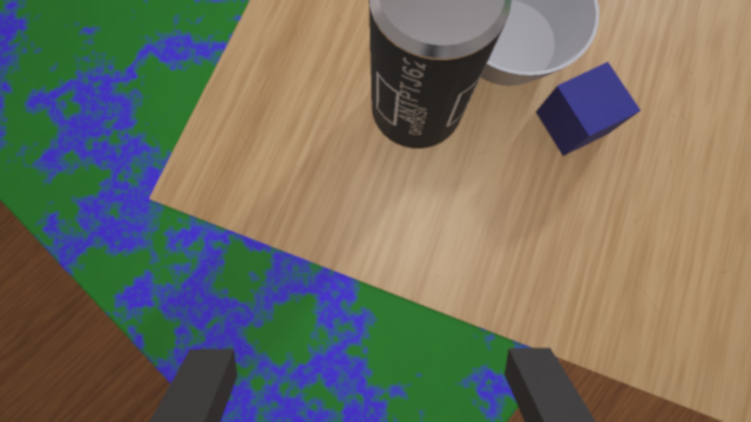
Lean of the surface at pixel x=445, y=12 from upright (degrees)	90
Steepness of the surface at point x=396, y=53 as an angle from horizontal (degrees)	90
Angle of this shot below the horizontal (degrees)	78
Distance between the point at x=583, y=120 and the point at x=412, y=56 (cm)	13.8
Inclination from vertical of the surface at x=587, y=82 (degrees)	90
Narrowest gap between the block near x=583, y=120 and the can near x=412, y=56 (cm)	5.4
